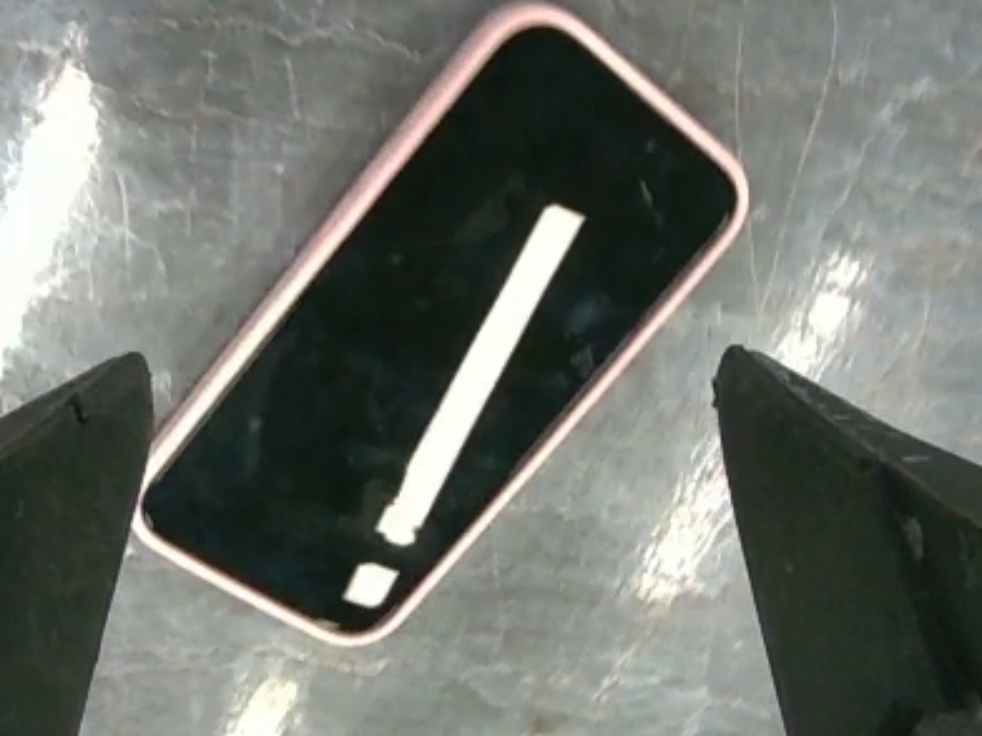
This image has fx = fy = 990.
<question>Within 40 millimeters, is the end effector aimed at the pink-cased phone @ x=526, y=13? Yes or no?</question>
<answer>Yes</answer>
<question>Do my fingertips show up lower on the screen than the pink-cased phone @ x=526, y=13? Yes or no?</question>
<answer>Yes.</answer>
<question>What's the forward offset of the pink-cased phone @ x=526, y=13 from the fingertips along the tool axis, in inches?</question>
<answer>3.3 inches more.</answer>
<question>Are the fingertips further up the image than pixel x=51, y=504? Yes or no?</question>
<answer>Yes.</answer>
